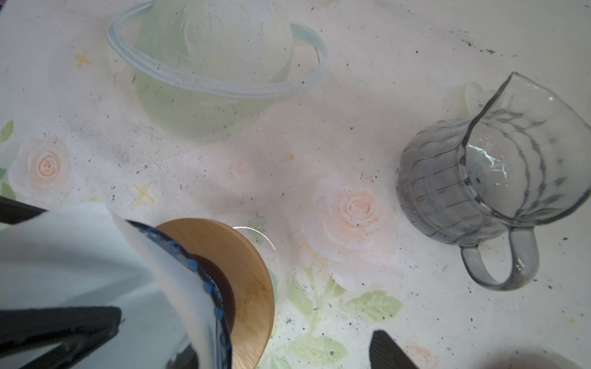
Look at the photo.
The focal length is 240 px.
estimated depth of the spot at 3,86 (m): 0.325
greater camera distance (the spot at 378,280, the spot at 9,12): spot at 9,12
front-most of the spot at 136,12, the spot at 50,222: spot at 50,222
